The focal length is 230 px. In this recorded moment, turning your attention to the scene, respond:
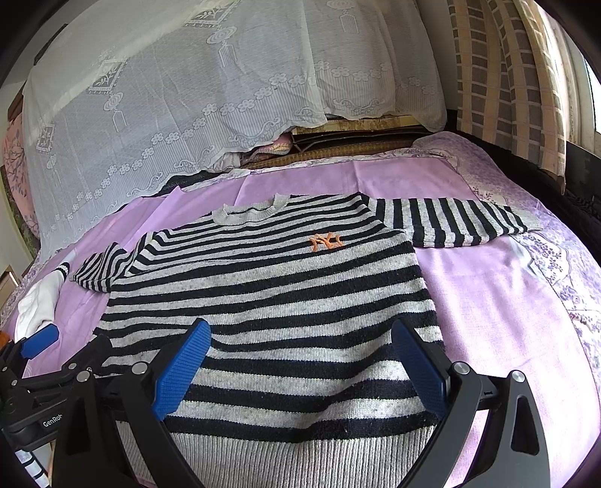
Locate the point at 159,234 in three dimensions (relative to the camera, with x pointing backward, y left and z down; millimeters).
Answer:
(-386, 278, -41)

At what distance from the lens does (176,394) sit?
2.74 inches

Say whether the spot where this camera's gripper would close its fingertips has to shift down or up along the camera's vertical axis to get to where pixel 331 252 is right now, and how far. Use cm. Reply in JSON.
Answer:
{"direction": "up", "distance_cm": 4.0}

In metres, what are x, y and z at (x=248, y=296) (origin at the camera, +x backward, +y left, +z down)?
(-0.240, 0.057, 0.044)

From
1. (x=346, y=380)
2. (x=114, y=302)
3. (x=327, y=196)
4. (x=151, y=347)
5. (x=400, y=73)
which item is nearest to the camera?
(x=346, y=380)

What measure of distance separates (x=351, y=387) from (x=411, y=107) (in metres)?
0.790

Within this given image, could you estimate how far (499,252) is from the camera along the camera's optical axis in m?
0.220

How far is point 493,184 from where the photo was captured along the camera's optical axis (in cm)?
36.1

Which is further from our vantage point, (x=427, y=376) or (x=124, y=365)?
(x=124, y=365)

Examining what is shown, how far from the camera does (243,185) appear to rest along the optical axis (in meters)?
0.512

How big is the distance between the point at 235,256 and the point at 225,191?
0.279m

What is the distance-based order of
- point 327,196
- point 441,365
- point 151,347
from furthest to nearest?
1. point 327,196
2. point 151,347
3. point 441,365

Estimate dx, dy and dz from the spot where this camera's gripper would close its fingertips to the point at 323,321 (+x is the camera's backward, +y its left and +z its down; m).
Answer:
(-0.069, -0.018, 0.021)

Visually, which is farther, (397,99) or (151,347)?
(397,99)

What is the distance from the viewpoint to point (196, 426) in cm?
12.5

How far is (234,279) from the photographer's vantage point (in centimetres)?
25.3

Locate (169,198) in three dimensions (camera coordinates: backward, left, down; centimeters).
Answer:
(-54.4, 36.1, -15.6)

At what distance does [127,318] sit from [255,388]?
0.206 m

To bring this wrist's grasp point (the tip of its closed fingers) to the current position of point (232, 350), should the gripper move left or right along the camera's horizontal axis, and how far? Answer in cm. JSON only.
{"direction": "left", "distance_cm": 6.0}

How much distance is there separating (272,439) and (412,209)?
13.75 inches

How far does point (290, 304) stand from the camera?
0.217 m

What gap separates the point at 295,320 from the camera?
20.2 centimetres

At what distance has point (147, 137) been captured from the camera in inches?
23.25

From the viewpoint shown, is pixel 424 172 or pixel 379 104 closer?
pixel 424 172

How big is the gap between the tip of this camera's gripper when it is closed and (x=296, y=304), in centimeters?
8.7

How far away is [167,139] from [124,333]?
0.679 m

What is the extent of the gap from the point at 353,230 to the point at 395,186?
0.535 feet
